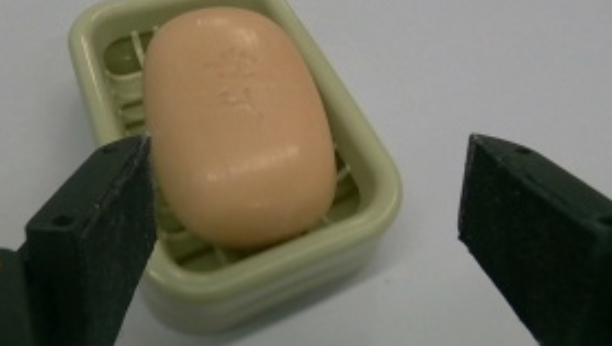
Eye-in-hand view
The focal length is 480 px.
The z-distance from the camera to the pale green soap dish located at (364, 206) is 16 centimetres.
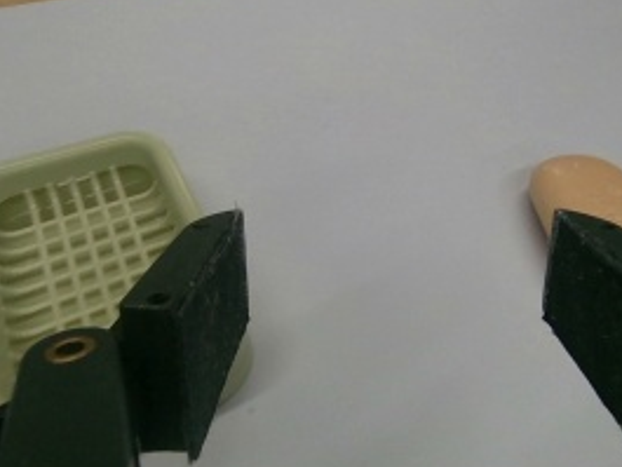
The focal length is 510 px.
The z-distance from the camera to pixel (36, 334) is 19 centimetres.
